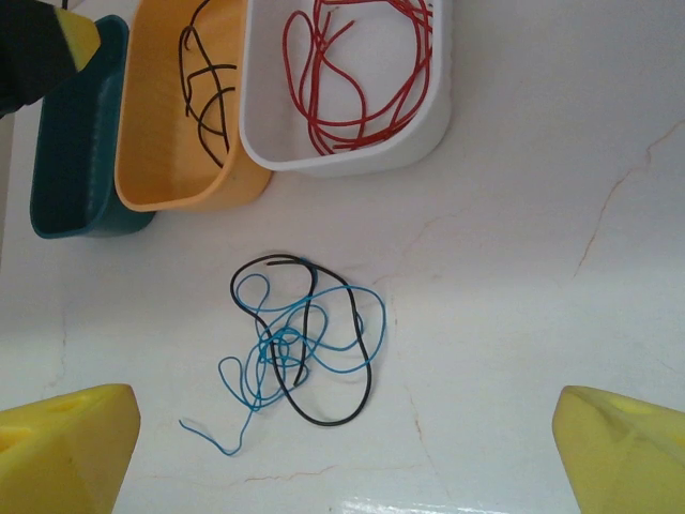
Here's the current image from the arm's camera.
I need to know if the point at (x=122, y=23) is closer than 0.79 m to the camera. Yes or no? yes
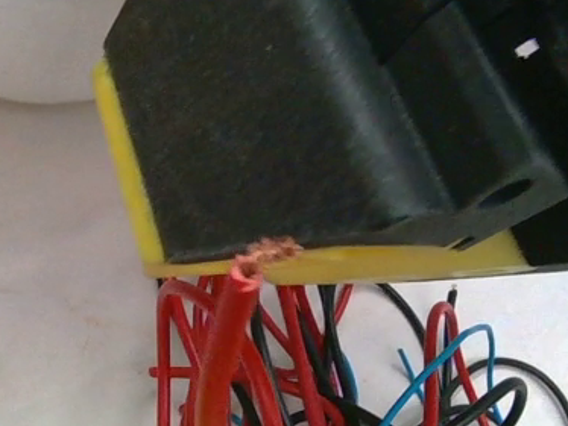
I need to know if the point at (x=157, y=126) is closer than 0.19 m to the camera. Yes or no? yes
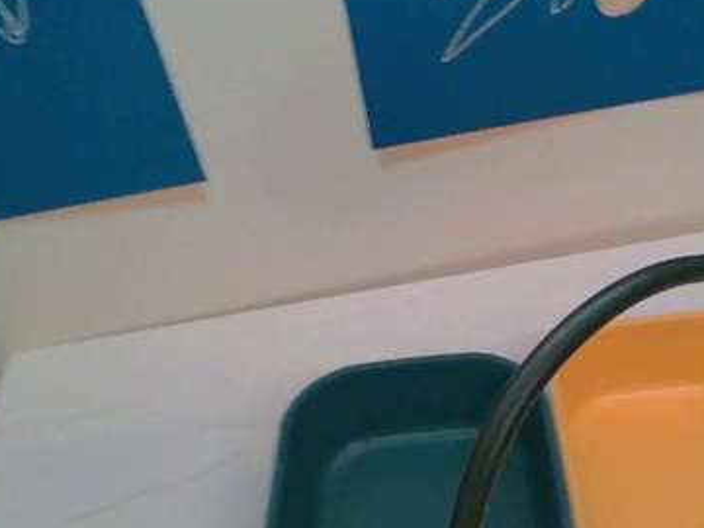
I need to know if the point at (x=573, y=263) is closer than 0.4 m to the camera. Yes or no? no
